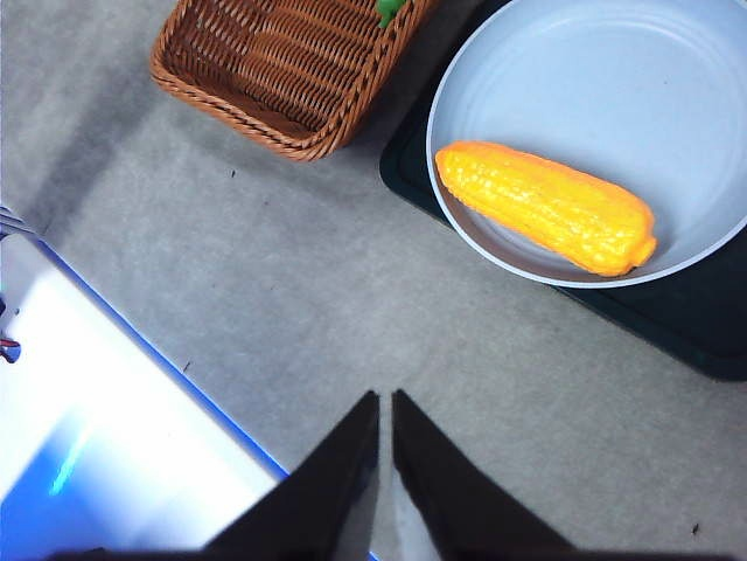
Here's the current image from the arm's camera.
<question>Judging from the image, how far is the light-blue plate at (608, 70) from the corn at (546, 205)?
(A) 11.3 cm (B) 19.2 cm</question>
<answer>(A) 11.3 cm</answer>
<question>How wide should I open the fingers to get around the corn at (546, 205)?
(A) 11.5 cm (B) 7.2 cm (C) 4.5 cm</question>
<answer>(C) 4.5 cm</answer>
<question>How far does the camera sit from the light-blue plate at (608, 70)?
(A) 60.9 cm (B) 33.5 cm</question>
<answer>(B) 33.5 cm</answer>
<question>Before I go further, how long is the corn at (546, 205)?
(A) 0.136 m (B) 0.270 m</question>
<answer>(A) 0.136 m</answer>
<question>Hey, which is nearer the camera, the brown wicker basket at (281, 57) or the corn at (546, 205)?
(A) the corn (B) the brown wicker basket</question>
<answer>(A) the corn</answer>
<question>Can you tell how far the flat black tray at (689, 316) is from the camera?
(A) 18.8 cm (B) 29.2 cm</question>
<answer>(B) 29.2 cm</answer>
